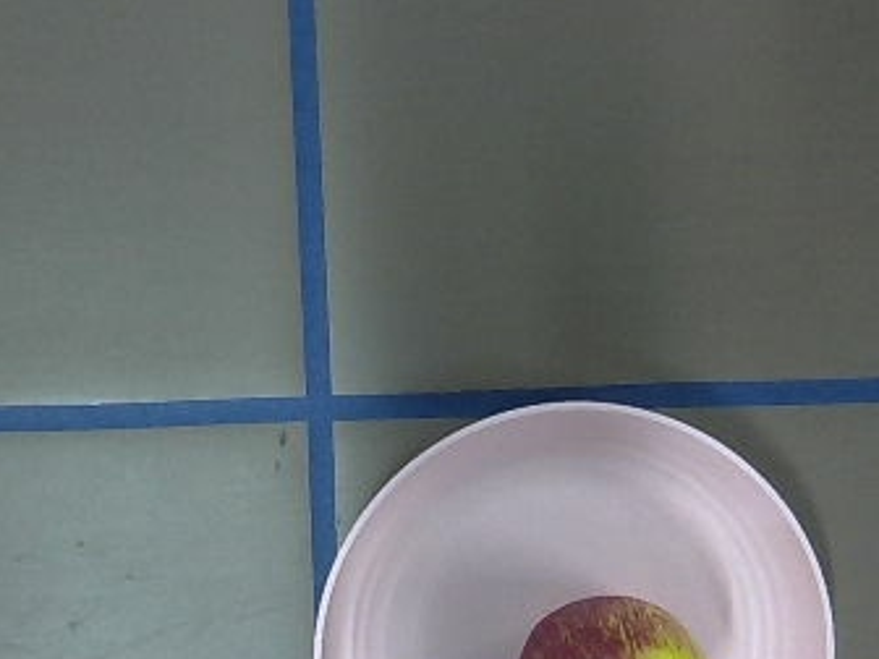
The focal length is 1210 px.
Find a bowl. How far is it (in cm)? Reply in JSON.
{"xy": [540, 508], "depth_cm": 47.1}
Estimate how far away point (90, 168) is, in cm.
45.7
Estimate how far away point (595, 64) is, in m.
0.457
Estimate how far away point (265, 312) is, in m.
0.466
